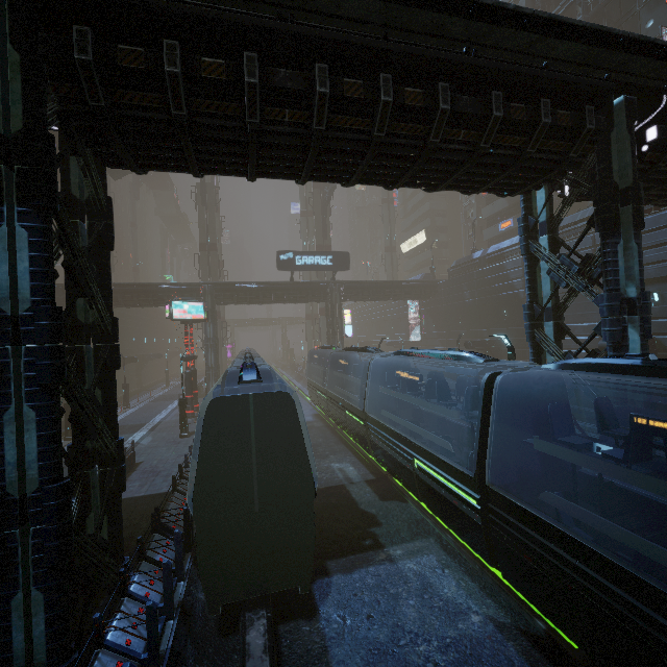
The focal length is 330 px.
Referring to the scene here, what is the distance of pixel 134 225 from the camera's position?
67.0 meters

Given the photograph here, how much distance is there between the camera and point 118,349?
827 cm

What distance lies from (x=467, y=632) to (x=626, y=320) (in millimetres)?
8737

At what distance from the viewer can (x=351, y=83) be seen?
264 inches

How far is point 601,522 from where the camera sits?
5574 mm

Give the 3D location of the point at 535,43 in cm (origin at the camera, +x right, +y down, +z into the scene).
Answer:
(442, -636, 731)

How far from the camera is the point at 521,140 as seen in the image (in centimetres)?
805

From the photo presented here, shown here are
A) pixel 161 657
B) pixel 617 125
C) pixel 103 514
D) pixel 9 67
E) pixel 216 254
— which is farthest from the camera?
pixel 216 254

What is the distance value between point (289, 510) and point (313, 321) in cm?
5017

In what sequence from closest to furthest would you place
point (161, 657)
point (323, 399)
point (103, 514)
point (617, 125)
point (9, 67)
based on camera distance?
point (9, 67), point (161, 657), point (103, 514), point (617, 125), point (323, 399)

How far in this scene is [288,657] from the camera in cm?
738

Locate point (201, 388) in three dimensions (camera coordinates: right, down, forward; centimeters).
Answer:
(-1645, 683, 4162)

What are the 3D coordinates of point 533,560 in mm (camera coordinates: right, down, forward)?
(4051, 4601, 6770)

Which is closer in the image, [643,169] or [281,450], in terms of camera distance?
[281,450]

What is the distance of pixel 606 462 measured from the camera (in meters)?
5.49

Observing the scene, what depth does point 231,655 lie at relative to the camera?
24.3 feet

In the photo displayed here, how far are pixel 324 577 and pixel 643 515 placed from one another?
8.05 m

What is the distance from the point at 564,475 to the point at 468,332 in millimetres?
28555

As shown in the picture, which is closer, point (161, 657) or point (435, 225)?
point (161, 657)

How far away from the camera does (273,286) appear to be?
117ft

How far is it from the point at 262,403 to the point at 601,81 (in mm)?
11245

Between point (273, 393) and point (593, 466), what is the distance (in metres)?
6.33

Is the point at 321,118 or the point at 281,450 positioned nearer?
the point at 321,118
